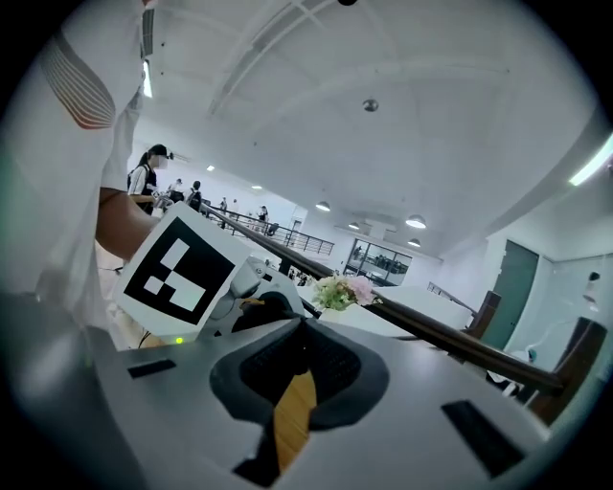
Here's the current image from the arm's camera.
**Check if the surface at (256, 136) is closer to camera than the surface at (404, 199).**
Yes

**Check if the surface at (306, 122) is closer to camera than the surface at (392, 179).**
Yes

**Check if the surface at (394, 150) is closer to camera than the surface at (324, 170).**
Yes

